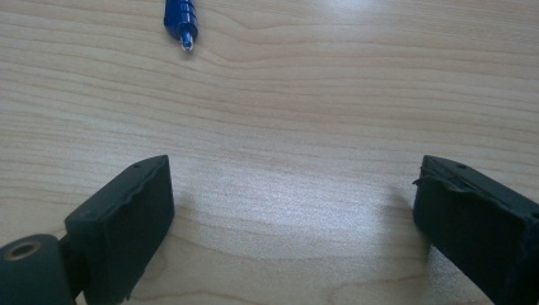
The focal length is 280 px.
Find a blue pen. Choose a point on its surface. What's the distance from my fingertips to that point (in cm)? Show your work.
Where the fingertips would meet: pixel (290, 173), depth ≈ 11.2 cm
Blue pen: pixel (181, 18), depth ≈ 13.5 cm
Ahead = object depth - fingertip depth = 13.5 - 11.2 = 2.3 cm
Right of the fingertips ≈ -5.2 cm
Down from the fingertips ≈ -7.5 cm
Distance = sqrt(ahead^2 + right^2 + down^2) = sqrt(2.3^2 + (-5.2)^2 + (-7.5)^2) = 9.4 cm
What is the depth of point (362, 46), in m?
0.139
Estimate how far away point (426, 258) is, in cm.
9.3
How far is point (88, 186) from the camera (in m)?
0.106
